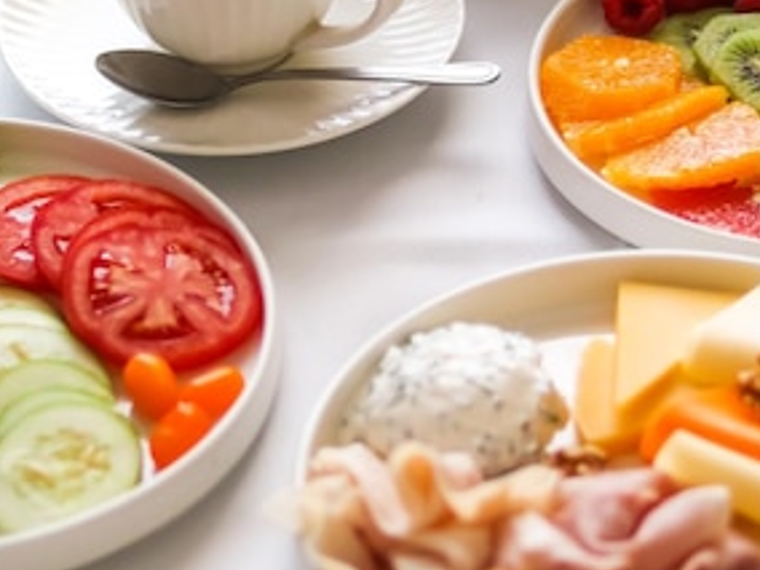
Of the spot at column 469, row 135 and the spot at column 86, row 568, the one farther from the camera is the spot at column 469, row 135.
The camera sees the white round plate at column 244, row 121 at a depth of 0.965 metres.
Seen from the camera, the metal teaspoon at column 218, row 86 lies at a depth of 0.968 metres.
The spot at column 560, row 140 is at a depth of 0.954 metres.
The spot at column 44, row 220 is at a depth of 0.900 metres.
The metal teaspoon at column 218, row 86 and the white round plate at column 244, row 121 are 0.015 metres apart.
